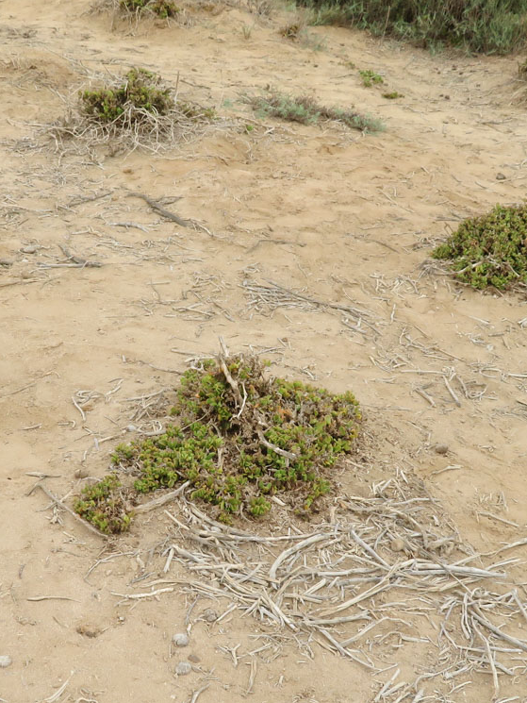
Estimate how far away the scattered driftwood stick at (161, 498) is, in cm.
265.2
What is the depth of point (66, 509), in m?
2.613
